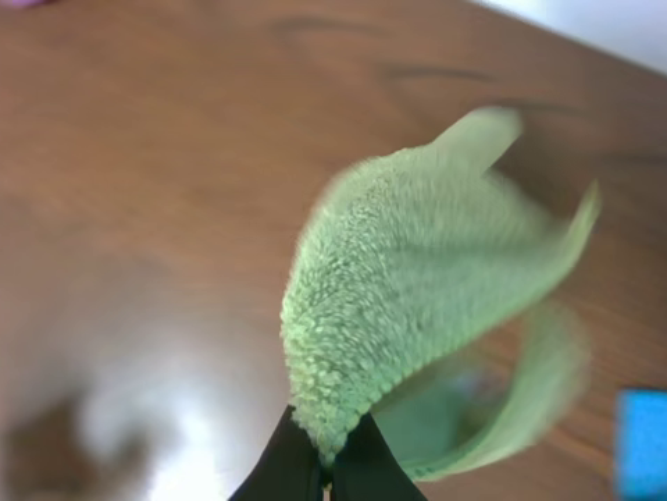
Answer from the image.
Q1. depth of the spot at (575,429)
[cm]
A1. 37.0 cm

Q2. Is the spot at (97,227) in excess of 20 cm from the lens?
A2. yes

Q3. What's the straight distance from the spot at (588,262) over to the spot at (97,227)? [cm]
A3. 43.0 cm

Q4. Can you estimate how far the spot at (35,113) is from the spot at (373,95)? [cm]
A4. 31.8 cm

Q5. please estimate depth for the spot at (196,226)
[cm]
A5. 39.6 cm

Q6. How far apart, point to point, are the spot at (584,276) and the spot at (196,226)? [cm]
A6. 33.7 cm

